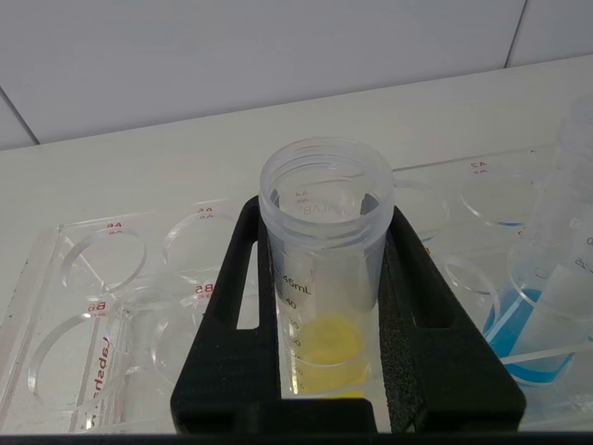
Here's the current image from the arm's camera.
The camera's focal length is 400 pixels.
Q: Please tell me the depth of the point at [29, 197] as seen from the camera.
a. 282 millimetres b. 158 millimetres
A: a
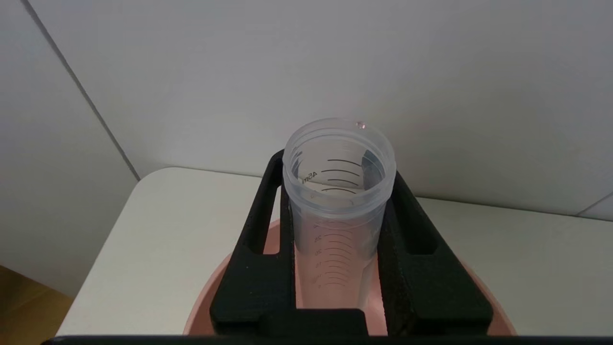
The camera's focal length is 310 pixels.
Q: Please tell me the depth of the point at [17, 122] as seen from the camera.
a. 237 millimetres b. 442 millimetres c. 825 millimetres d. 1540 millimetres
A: a
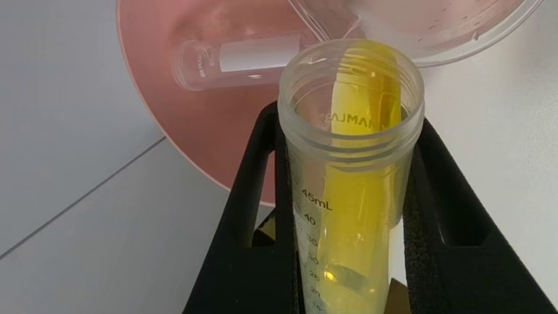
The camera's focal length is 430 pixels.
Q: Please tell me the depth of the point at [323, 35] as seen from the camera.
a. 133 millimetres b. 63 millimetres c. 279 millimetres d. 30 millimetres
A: a
